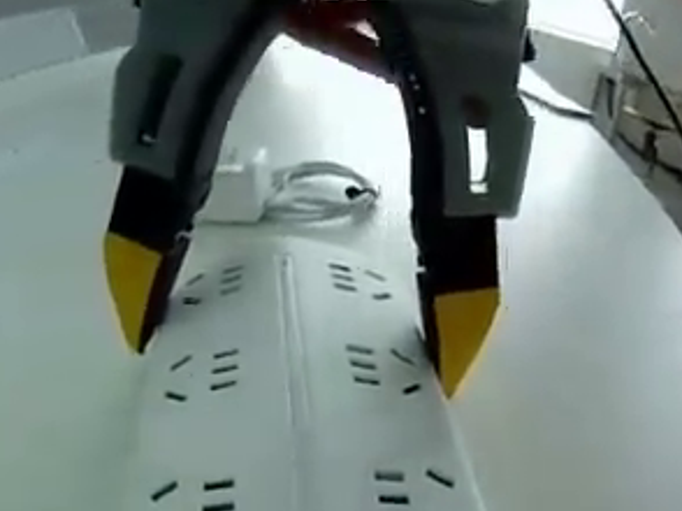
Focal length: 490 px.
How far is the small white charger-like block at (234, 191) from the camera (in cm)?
27.4
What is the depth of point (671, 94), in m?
1.544
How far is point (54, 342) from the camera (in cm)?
18.8
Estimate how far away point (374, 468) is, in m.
0.109
